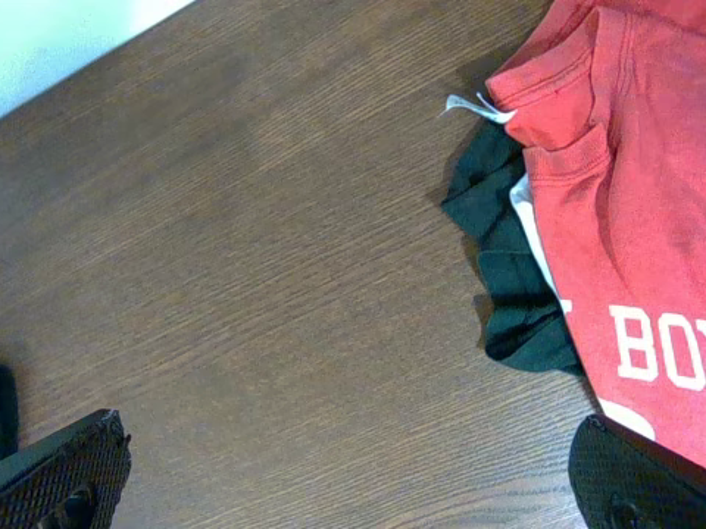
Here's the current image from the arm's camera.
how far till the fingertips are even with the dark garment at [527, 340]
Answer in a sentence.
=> I'd say 6.7 inches.
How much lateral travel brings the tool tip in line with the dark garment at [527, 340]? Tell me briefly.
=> Maybe 4.2 inches right.
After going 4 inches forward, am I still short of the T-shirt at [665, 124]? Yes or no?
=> Yes
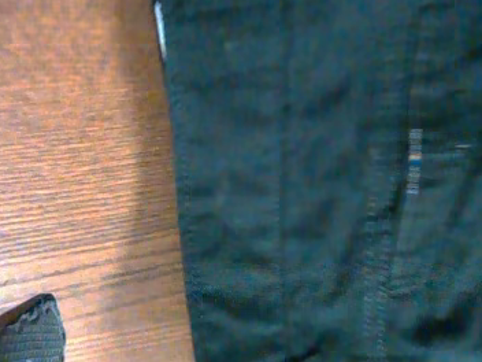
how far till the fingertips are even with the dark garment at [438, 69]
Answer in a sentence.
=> I'd say 5.1 inches.
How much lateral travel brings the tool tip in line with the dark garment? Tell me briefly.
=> Maybe 2.9 inches right.
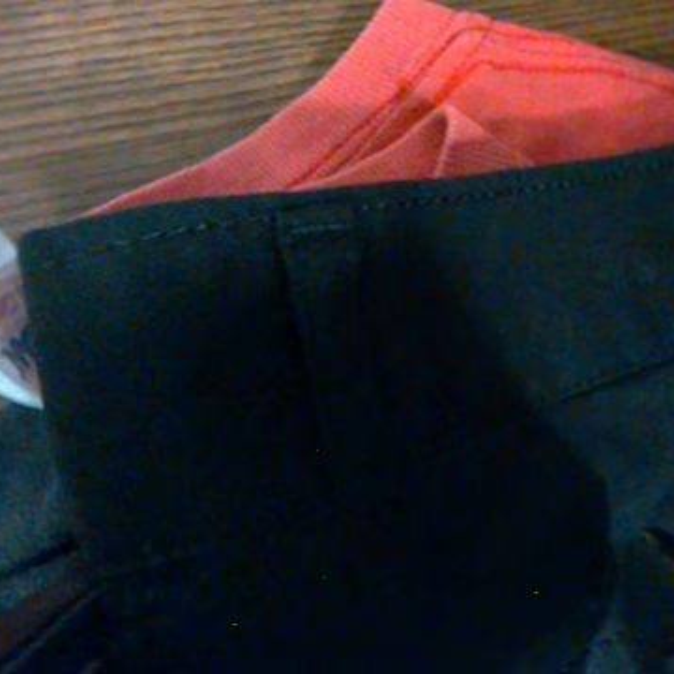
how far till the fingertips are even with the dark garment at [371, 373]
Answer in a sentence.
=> I'd say 0.5 inches.
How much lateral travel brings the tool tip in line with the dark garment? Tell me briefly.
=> Maybe 0.2 inches left.
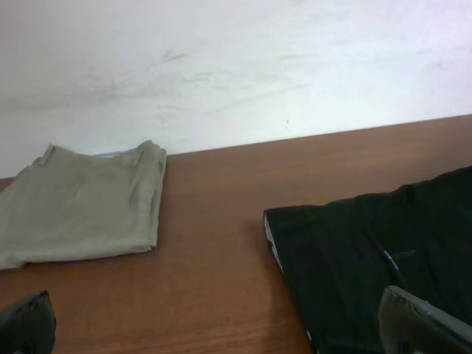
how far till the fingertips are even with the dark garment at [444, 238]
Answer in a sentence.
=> I'd say 8.5 inches.
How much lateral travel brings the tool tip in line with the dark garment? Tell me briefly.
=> Maybe 9.2 inches right.
